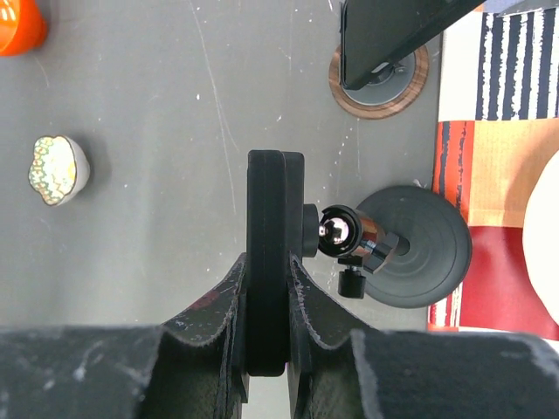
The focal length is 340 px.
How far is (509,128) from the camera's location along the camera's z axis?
288mm

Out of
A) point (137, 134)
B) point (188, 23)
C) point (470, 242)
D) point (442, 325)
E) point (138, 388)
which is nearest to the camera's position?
point (138, 388)

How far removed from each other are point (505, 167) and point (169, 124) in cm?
36.9

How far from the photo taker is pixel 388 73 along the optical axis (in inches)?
12.60

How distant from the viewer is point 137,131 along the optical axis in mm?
455

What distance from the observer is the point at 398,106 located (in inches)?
12.68

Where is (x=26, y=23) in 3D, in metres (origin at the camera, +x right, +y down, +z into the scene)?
(-0.351, -0.263, 0.471)

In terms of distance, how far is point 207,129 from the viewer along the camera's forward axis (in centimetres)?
41.2

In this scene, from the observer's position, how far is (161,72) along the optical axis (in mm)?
436

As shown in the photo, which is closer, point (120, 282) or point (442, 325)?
point (442, 325)

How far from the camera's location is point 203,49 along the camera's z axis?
411mm

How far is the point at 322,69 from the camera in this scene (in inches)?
14.00

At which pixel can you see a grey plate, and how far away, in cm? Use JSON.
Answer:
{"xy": [391, 90], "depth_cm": 32.1}

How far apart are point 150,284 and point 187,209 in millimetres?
116

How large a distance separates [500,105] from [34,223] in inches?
25.33

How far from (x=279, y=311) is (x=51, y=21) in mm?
634

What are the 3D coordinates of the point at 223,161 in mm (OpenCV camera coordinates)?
(-66, -60, 405)

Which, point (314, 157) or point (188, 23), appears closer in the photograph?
point (314, 157)

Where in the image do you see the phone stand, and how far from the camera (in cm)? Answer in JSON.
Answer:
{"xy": [410, 249], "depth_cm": 30.2}
